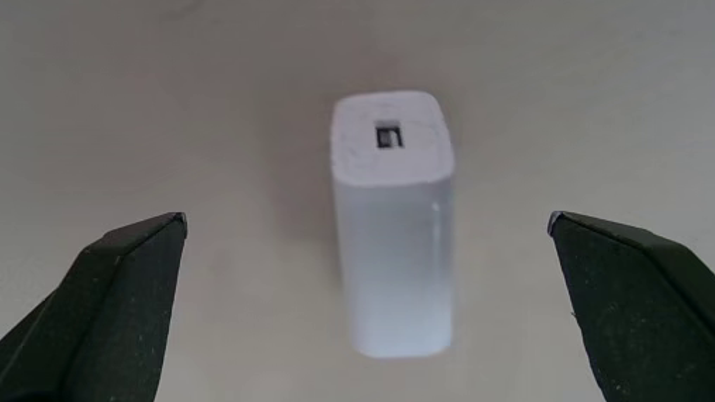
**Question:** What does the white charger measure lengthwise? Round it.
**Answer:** Approx. 2 in

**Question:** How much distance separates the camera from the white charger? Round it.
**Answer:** Approx. 4 in

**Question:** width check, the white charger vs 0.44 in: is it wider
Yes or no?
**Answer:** Yes

